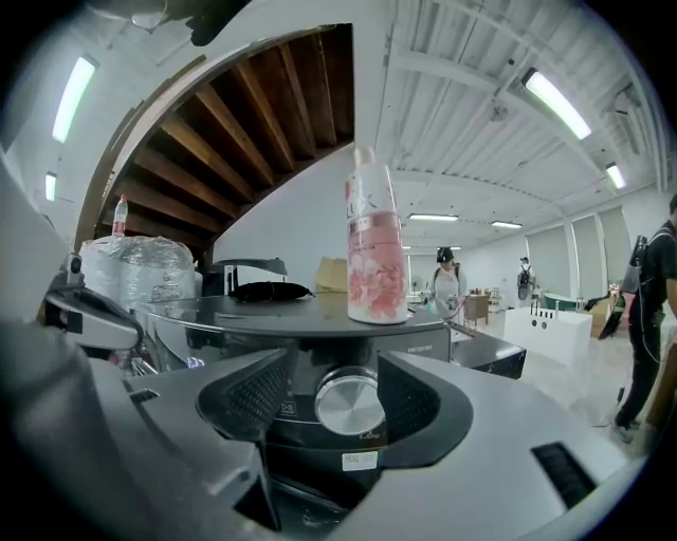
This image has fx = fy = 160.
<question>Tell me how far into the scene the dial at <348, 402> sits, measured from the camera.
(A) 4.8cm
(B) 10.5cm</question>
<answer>(B)</answer>
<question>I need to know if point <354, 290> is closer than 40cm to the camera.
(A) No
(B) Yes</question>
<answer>(B)</answer>
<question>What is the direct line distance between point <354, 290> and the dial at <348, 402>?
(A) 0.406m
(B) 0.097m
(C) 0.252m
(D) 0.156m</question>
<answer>(B)</answer>
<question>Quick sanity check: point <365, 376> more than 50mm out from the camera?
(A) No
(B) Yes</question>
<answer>(B)</answer>
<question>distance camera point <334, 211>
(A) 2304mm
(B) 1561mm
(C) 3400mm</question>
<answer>(B)</answer>
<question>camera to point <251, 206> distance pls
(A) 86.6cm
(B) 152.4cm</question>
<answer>(B)</answer>
